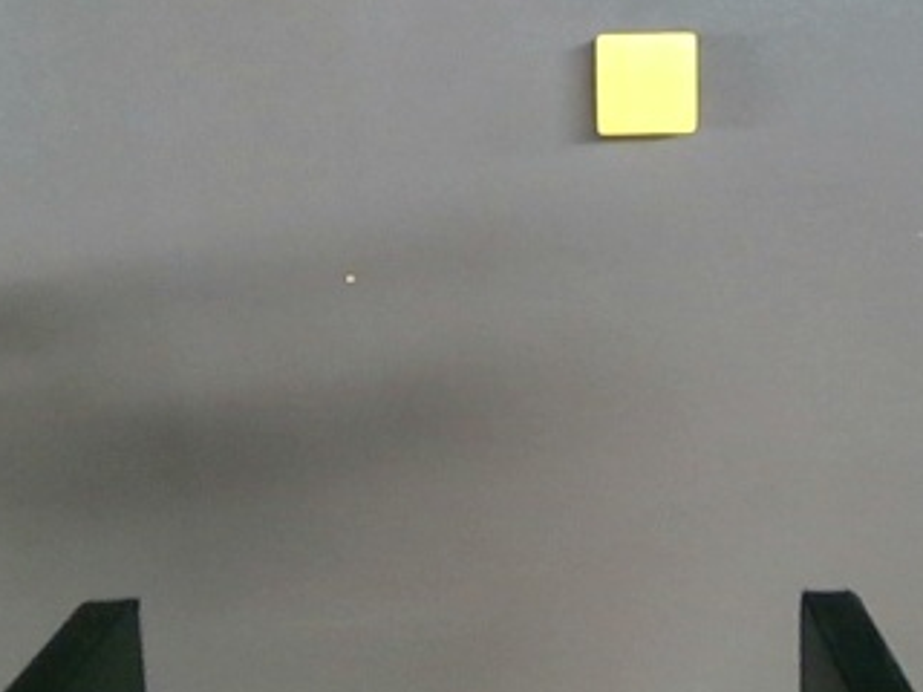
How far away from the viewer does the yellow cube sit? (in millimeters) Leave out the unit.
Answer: 557
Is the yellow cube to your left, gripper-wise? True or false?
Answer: False
